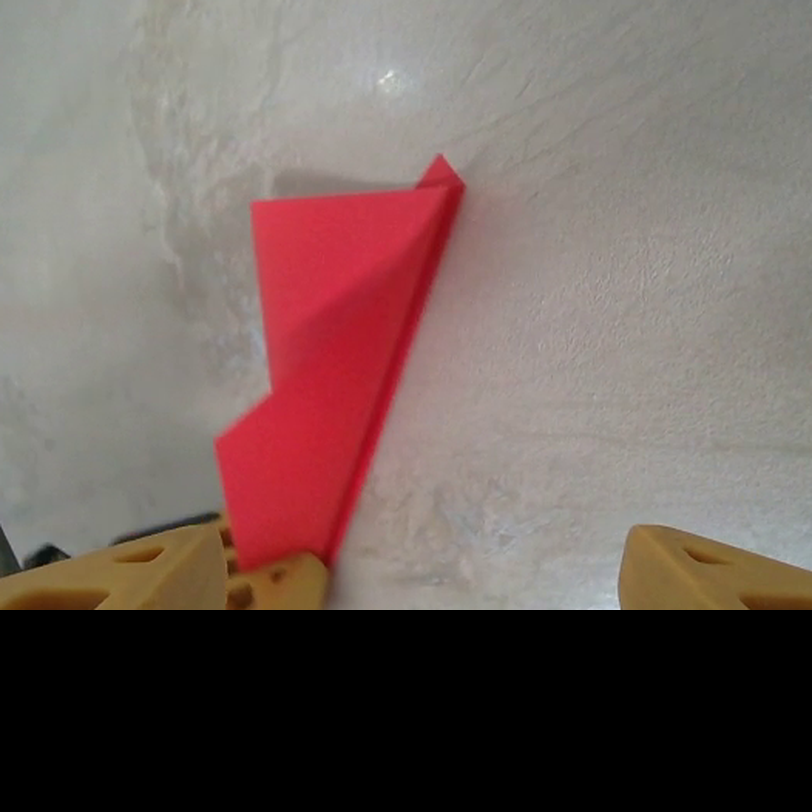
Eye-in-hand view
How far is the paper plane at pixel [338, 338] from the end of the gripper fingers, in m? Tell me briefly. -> About 0.109 meters.
